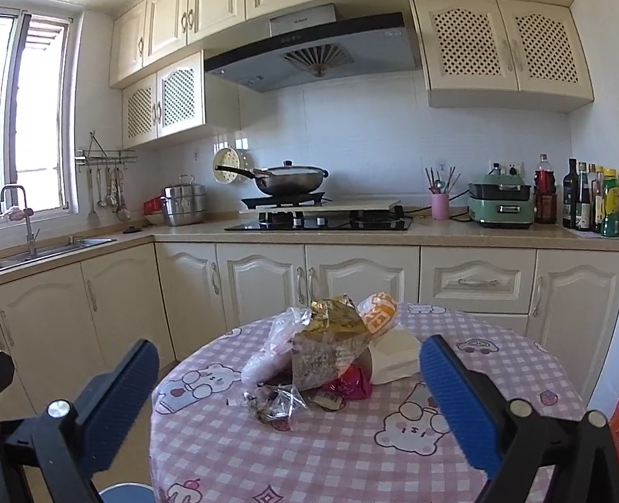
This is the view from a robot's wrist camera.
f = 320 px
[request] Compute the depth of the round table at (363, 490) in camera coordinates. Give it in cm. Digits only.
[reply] 21.8
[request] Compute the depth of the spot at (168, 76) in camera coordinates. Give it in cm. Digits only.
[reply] 154.2
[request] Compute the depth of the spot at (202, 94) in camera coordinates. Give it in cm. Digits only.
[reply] 146.9
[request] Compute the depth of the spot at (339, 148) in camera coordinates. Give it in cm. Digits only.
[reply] 158.0
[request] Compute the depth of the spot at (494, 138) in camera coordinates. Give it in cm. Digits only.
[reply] 126.6
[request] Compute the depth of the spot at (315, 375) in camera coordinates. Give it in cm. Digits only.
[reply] 34.7
